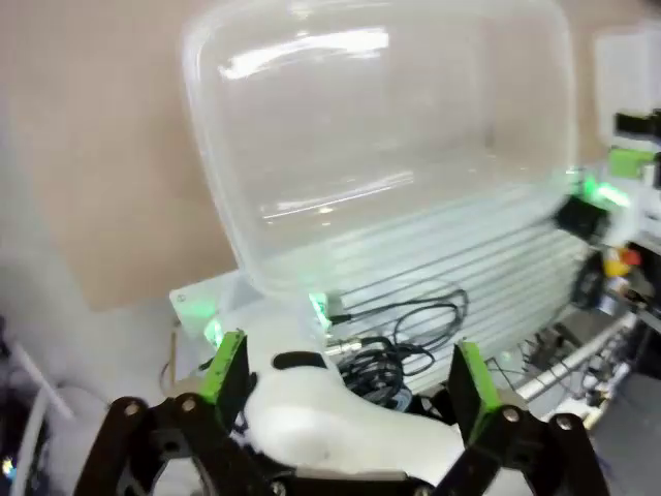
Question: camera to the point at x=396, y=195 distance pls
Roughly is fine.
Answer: approximately 38 centimeters

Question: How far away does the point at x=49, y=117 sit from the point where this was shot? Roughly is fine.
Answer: approximately 24 centimeters

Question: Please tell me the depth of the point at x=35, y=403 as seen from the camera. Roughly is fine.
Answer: approximately 114 centimeters

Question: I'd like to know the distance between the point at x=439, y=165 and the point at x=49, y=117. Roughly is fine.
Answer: approximately 39 centimeters

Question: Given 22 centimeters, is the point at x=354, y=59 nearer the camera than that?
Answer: nope

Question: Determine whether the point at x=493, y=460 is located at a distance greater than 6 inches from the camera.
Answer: nope

